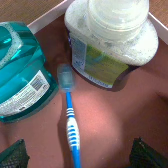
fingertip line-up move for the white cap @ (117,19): right 2 cm; up 7 cm
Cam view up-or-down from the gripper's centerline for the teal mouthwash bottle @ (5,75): up
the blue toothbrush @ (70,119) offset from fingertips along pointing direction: 9 cm
